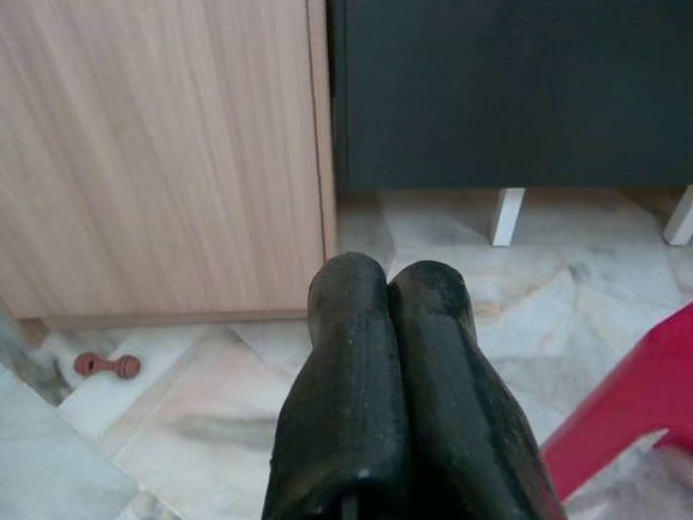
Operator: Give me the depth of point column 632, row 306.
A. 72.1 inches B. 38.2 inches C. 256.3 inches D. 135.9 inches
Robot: B. 38.2 inches
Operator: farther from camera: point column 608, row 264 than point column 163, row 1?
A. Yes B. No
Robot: A. Yes
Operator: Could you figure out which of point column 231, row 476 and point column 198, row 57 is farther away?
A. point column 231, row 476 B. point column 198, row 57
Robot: A. point column 231, row 476
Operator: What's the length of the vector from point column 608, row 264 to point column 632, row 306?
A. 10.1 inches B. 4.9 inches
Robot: B. 4.9 inches
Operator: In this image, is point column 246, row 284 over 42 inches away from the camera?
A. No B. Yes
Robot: A. No
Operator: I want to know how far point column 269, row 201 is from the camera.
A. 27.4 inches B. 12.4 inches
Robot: A. 27.4 inches
